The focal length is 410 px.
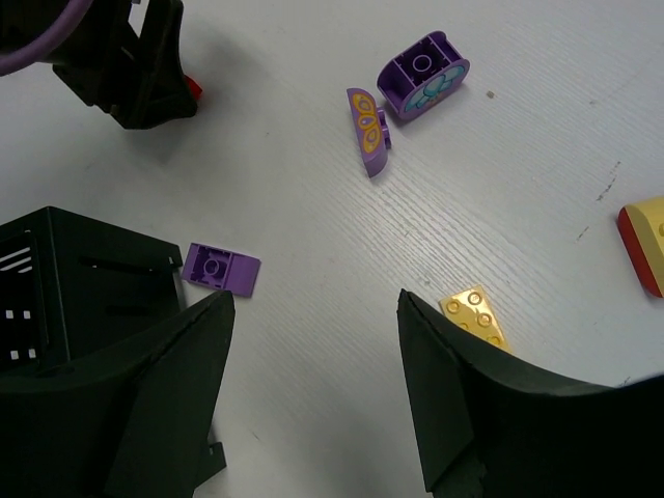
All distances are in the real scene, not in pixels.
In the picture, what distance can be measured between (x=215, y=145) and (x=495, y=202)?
9.67 inches

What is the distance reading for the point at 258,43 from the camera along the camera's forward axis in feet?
1.237

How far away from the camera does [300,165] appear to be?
1.138ft

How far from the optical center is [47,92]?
42.7 centimetres

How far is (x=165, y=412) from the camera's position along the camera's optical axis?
0.090 m

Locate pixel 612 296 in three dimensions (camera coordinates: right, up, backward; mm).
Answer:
(193, -28, -277)

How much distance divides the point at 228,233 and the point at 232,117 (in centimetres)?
10.9

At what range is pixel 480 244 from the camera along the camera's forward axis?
30.3 centimetres

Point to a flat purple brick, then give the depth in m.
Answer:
(221, 270), 0.332 m

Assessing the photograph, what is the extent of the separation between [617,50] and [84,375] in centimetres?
39.0

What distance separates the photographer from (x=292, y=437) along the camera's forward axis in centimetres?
31.1

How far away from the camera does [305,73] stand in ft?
1.183

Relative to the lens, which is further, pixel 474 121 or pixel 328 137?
pixel 328 137

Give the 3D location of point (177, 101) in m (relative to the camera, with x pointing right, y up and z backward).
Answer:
(-0.132, 0.131, -0.345)

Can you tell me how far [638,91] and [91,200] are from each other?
1.552ft

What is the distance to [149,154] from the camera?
1.260ft

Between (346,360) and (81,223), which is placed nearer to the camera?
(81,223)

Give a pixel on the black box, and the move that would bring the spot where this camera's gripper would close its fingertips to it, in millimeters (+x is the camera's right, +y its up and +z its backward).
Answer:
[62, 258], offset (-149, 14, -83)

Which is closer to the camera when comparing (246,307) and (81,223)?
(81,223)

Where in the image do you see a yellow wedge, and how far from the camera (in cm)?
(474,317), 28.7 cm
